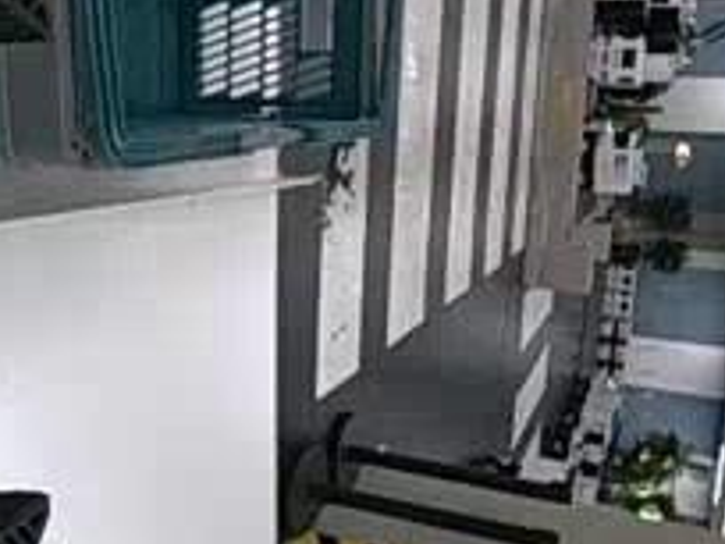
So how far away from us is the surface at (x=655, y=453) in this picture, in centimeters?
~1096.5cm
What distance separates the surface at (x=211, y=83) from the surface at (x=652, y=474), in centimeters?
~1141.6cm
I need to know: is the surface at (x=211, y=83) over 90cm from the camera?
no
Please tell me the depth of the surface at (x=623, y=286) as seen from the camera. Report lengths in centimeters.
~1439.2cm
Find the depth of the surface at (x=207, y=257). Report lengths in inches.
~24.7in
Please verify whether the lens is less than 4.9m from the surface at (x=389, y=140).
yes
